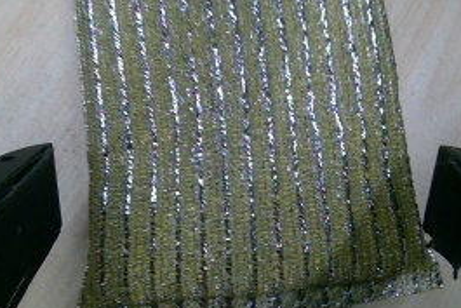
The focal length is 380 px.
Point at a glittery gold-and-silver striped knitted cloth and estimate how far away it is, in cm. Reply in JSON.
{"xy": [254, 220], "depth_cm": 9.2}
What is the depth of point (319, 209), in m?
0.093
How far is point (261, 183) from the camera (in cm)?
9.4
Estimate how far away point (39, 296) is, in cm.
10.5
